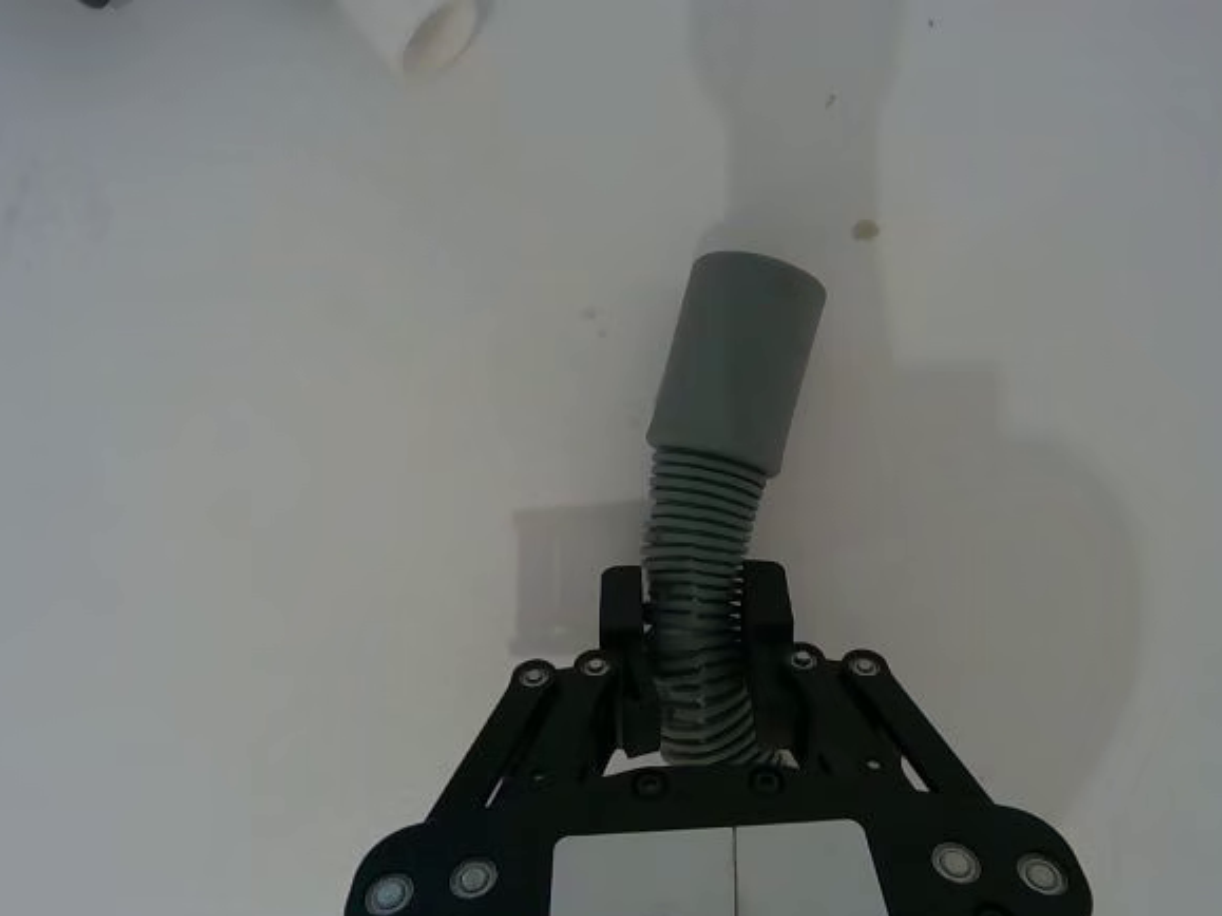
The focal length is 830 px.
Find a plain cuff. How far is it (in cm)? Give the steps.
Location: (739, 349)
Opposite edges: (713, 452), (765, 256)
Apparent span = sqrt((765 - 713)**2 + (452 - 256)**2) = 203 px
True span ~ 3.9 cm
Distance = focal length * true span / apparent span = 830 * 3.9 / 203 = 15.9 cm
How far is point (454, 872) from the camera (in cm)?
10.1
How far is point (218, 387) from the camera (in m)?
0.164
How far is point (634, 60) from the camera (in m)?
0.156
